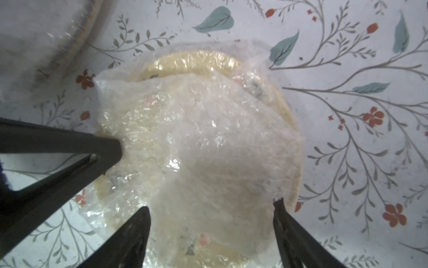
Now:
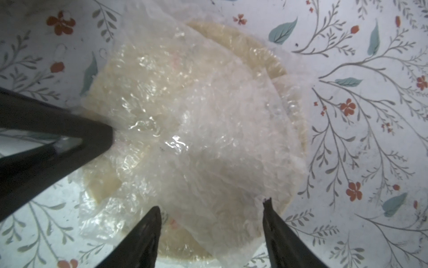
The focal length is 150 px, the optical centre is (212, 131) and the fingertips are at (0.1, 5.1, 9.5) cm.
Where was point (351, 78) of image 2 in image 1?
[374, 83]
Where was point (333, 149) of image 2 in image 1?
[359, 166]
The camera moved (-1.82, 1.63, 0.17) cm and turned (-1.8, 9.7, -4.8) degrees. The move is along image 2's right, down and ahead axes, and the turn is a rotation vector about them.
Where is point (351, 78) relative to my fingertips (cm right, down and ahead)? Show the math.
Match in image 1: (374, 83)
Lens distortion: small
Without the rotation = (374, 83) rotated by (1.8, -9.7, 4.8) degrees = (331, 96)
Disparity in x = 331 - 351 = -20 px
Pixels from centre = 331 - 212 = 119 px
Depth = (focal length × move right - pixels from centre × move ahead) / disparity = (150 × (-1.82) - 119 × 0.17) / (-20) = (-273 - 20.23) / (-20) = -293.23 / (-20) = 14.7 cm
Right of the camera ≈ 13.7 cm
Down from the camera ≈ -4.9 cm
From the fingertips = (right, down, depth) - fingertips = (13.7, -4.9, 14.7) - (0.1, 5.1, 9.5) = (13.6, -10.0, 5.2) cm
Between the fingers? no
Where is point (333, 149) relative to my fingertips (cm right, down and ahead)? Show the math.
Match in image 1: (359, 166)
Lens distortion: small
Without the rotation = (359, 166) rotated by (1.8, -9.7, 4.8) degrees = (313, 166)
Disparity in x = 313 - 333 = -20 px
Pixels from centre = 313 - 212 = 101 px
Depth = (focal length × move right - pixels from centre × move ahead) / disparity = (150 × (-1.82) - 101 × 0.17) / (-20) = (-273 - 17.17) / (-20) = -290.17 / (-20) = 14.5 cm
Right of the camera ≈ 11.8 cm
Down from the camera ≈ 1.6 cm
From the fingertips = (right, down, depth) - fingertips = (11.8, 1.6, 14.5) - (0.1, 5.1, 9.5) = (11.7, -3.5, 5.0) cm
Between the fingers? no
